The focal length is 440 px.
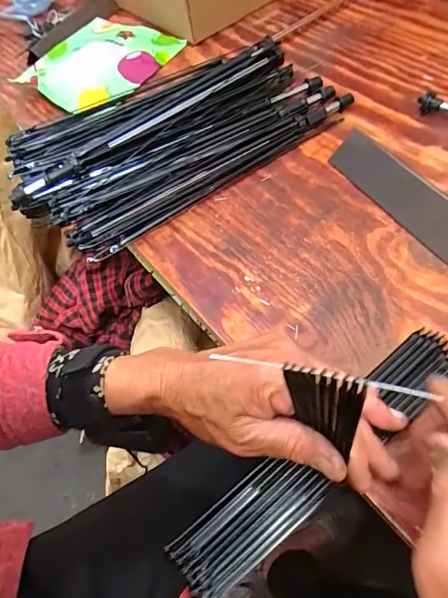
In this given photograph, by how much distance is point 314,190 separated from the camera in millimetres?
429

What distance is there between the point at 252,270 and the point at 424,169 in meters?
0.20

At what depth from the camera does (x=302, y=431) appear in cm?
25.3

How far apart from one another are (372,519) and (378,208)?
2.349 feet

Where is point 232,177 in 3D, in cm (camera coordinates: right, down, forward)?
(0.9, -12.4, 45.0)

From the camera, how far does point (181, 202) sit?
1.421 ft

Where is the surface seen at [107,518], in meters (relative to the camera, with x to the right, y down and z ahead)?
(-0.129, 0.244, 0.483)

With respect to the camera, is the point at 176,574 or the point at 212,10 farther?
the point at 212,10

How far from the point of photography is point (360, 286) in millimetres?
362

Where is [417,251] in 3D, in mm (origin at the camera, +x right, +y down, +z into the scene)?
(164, -41, 375)

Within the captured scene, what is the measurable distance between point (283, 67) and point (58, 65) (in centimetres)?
31.5

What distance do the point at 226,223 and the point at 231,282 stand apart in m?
0.07

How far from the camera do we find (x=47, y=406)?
0.999ft

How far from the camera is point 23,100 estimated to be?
2.025ft

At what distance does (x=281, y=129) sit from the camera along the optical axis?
0.47 meters

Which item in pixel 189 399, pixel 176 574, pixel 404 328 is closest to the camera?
pixel 189 399

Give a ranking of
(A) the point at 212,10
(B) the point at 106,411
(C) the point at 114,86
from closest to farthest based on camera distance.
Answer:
(B) the point at 106,411 → (C) the point at 114,86 → (A) the point at 212,10

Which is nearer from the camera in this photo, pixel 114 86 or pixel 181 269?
pixel 181 269

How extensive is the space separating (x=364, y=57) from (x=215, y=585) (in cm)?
58.2

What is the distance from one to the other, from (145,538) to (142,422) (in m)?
0.21

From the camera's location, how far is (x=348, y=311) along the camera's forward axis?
13.75 inches

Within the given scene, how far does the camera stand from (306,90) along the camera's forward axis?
50.6 cm

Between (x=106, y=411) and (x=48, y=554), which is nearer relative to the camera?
(x=106, y=411)
